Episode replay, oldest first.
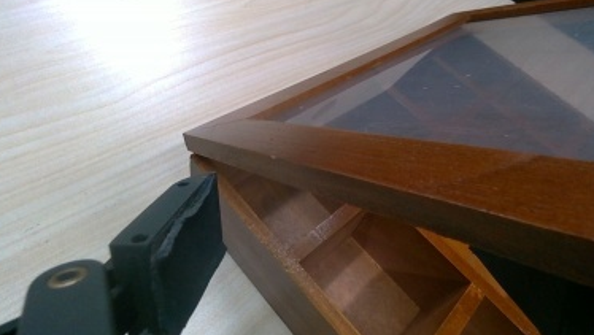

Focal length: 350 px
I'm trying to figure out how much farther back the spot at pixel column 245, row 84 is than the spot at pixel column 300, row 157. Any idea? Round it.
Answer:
about 17 cm
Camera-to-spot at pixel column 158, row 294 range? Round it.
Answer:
about 7 cm
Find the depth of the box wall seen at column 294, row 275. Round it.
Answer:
about 12 cm
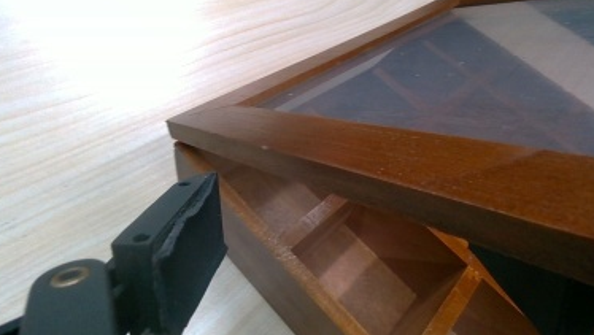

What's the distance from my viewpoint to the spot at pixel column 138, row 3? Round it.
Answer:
about 29 cm
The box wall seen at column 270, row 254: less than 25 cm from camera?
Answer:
yes
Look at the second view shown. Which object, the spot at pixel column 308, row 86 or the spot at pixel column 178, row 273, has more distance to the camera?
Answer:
the spot at pixel column 308, row 86
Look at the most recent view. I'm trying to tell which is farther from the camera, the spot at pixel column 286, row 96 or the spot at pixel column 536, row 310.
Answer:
the spot at pixel column 286, row 96
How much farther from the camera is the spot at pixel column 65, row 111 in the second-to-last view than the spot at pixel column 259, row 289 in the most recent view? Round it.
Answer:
5 cm
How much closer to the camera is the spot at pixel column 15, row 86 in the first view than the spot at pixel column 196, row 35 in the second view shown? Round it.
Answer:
5 cm
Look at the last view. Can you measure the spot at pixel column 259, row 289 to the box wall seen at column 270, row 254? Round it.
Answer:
about 5 cm
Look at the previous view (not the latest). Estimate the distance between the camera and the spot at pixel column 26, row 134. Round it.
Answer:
about 21 cm
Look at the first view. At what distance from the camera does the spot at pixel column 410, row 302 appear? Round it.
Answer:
about 19 cm
